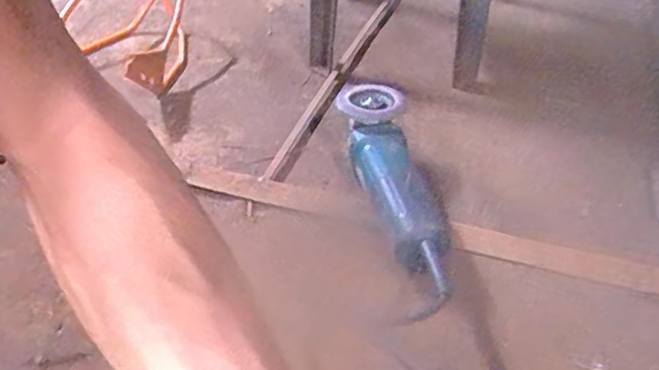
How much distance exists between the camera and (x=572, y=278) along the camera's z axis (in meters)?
0.619

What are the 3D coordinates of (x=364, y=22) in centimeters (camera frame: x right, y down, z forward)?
(6.5, -30.5, 110.8)

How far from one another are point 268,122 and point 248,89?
0.350 feet

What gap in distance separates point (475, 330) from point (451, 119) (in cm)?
38.8

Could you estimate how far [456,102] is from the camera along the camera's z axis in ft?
2.955

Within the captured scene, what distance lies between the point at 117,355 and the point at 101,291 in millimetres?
28

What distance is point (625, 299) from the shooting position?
0.597m

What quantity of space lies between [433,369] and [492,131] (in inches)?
16.60

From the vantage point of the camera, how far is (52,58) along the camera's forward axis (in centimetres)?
24.4

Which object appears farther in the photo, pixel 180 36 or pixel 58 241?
pixel 180 36

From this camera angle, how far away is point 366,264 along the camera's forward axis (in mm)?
653

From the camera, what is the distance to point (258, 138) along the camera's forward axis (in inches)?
32.15

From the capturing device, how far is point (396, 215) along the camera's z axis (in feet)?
1.982

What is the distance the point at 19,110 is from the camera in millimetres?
242

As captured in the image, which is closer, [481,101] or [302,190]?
[302,190]

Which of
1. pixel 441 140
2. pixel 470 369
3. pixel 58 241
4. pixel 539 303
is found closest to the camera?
pixel 58 241

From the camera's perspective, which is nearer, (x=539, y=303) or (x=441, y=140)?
(x=539, y=303)

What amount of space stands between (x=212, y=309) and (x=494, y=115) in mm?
715

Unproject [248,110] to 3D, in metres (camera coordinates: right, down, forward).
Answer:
(-0.123, -0.114, 0.895)

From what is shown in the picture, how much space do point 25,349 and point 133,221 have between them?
1.180ft

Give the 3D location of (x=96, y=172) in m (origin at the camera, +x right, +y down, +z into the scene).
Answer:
(-0.099, -0.005, 0.252)

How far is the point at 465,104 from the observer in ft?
2.957

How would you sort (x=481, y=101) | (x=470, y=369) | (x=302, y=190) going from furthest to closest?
1. (x=481, y=101)
2. (x=302, y=190)
3. (x=470, y=369)
